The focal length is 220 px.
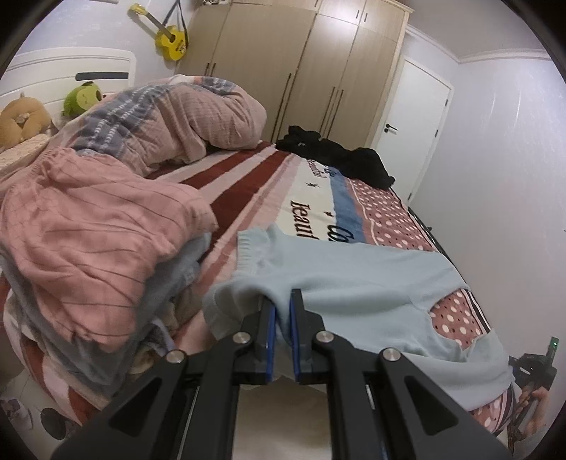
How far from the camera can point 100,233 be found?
0.344 ft

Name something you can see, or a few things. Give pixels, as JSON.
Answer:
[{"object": "pale blue soft knit pants", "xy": [360, 283]}]

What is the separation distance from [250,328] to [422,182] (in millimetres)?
3125

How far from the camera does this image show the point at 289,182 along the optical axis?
0.71 metres

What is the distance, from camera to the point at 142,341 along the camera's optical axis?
5.66 inches

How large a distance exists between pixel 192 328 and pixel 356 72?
7.312 feet

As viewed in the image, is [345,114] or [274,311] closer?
[274,311]

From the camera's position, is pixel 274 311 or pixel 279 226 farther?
pixel 279 226

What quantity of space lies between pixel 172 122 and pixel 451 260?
7.701ft

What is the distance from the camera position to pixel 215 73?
1.61m

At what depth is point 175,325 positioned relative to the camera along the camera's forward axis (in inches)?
7.55

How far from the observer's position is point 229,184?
575mm

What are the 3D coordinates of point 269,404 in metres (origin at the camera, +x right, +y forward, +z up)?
(-0.012, 0.165, -0.162)

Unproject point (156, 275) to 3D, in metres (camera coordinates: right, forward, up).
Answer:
(-0.100, 0.152, -0.030)

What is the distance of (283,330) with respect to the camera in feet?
0.32

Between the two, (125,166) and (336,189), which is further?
(336,189)

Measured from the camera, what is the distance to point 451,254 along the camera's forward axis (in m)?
1.65

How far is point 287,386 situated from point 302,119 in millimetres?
2089
